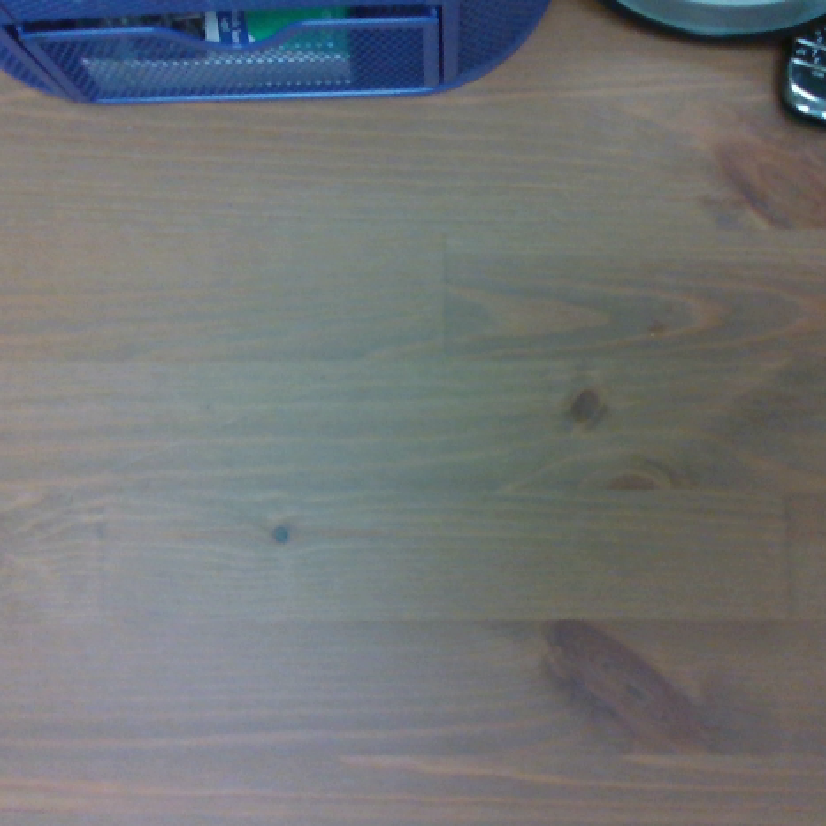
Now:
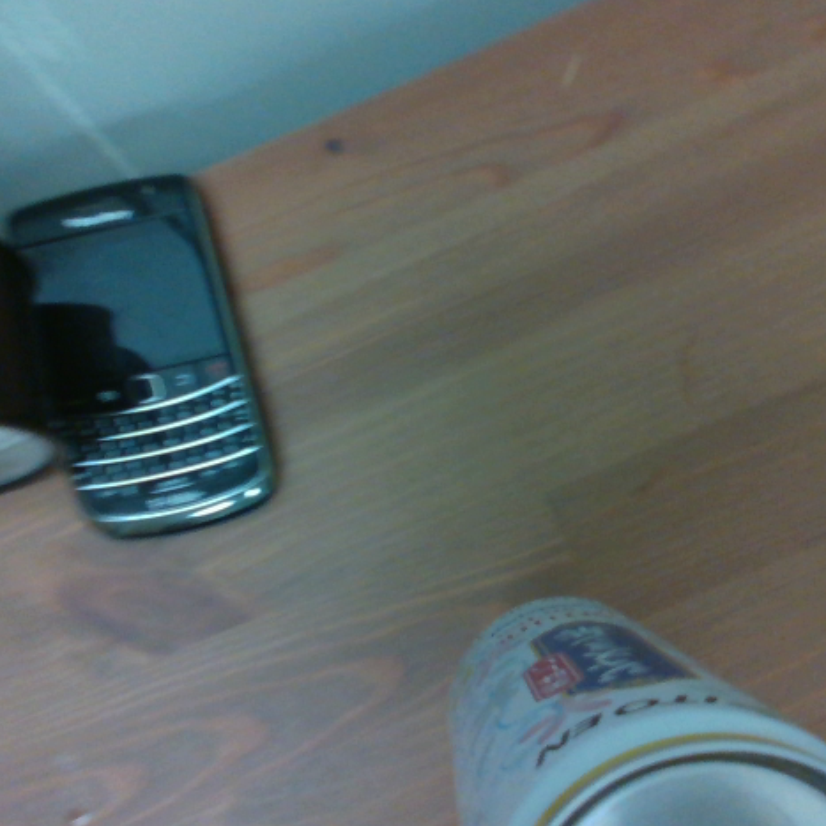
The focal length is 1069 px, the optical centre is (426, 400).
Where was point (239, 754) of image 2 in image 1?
[810, 327]
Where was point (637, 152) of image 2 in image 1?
out of view
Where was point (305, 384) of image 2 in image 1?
out of view
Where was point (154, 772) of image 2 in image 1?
[738, 312]
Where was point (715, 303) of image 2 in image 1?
out of view
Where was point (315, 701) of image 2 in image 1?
out of view
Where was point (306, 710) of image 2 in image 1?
out of view
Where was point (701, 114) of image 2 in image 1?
out of view
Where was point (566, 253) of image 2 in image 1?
out of view
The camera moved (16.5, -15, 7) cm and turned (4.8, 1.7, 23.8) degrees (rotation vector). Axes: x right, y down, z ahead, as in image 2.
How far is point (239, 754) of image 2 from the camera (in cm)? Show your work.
Same point in image 1: (810, 327)
Lens distortion: small
With the camera's turn undone = (810, 327) rotated by (-4.8, -1.7, -23.8) degrees = (730, 275)
Parallax in x = 730 - 239 = 491 px
Pixels from centre = 730 - 426 = 304 px
Depth = (focal length × move right - pixels from centre × move ahead) / parallax = (1069 × 16.5 - 304 × 7) / 491 = (17638.5 - 2128) / 491 = 15510.5 / 491 = 31.6 cm
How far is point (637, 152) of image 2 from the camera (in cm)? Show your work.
Same point in image 1: out of view, so can't triangulate
Estimated depth ≈ 32.6 cm
